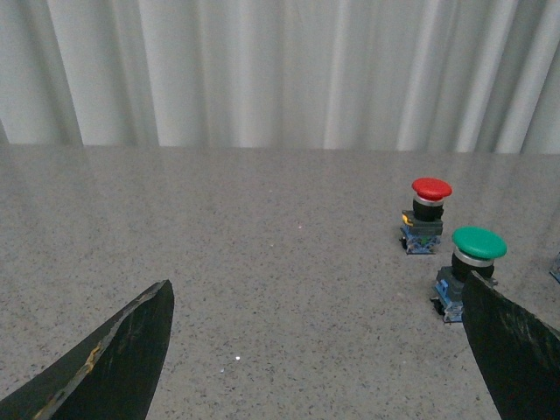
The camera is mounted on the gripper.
| range to the red button near column 428, row 214 | 35 centimetres |
| the red button near column 428, row 214–pixel column 366, row 220 distance | 10 centimetres |
| depth reading for pixel column 327, row 399 | 23 centimetres |
| pixel column 366, row 220 or pixel column 300, row 59 nearer camera | pixel column 366, row 220 |
| dist pixel column 541, row 333 to pixel column 38, row 220 | 51 centimetres |
| range pixel column 300, row 59 to pixel column 475, row 29 | 30 centimetres |
| sensor-to-pixel column 541, row 333 distance | 7 centimetres |
| camera-to-pixel column 38, row 220 distance | 43 centimetres |
